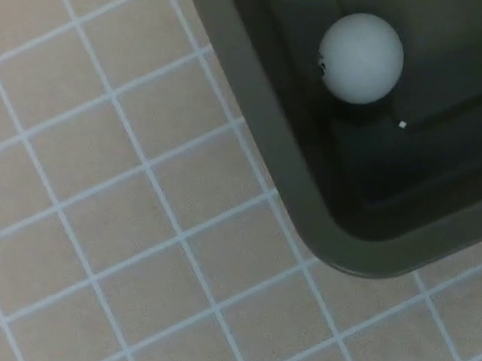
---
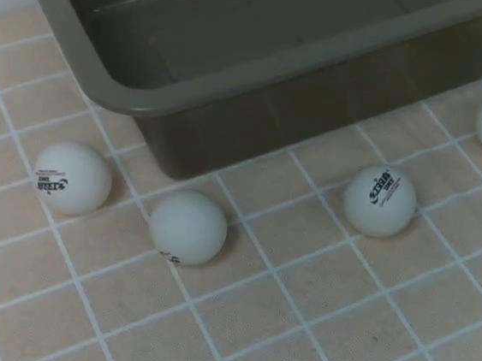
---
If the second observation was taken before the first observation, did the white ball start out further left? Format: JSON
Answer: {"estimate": "yes"}
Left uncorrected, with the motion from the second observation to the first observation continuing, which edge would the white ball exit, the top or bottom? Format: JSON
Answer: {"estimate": "top"}
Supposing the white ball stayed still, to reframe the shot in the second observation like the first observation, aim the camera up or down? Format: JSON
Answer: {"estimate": "down"}
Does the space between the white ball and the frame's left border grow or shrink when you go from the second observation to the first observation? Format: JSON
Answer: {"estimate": "grow"}
